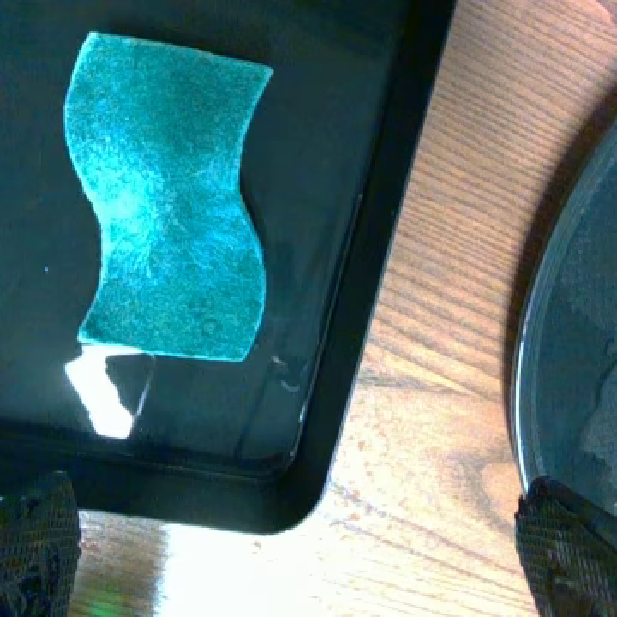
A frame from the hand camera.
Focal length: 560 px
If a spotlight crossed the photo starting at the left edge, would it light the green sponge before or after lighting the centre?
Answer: before
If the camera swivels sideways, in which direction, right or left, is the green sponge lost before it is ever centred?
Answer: right
